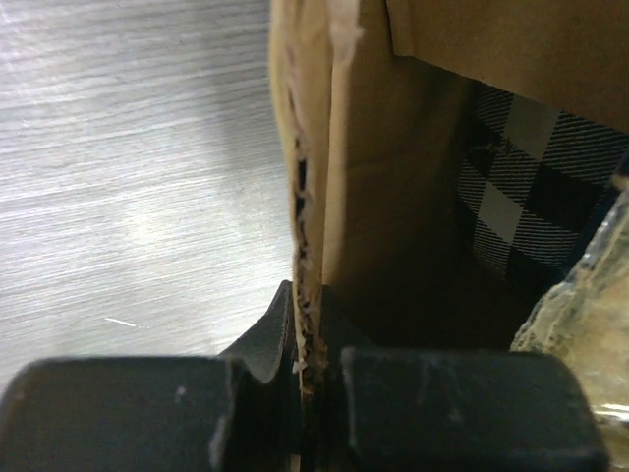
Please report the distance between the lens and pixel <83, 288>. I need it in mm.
248
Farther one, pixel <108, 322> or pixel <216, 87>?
pixel <108, 322>
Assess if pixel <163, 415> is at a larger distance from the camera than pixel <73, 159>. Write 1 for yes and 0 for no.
0
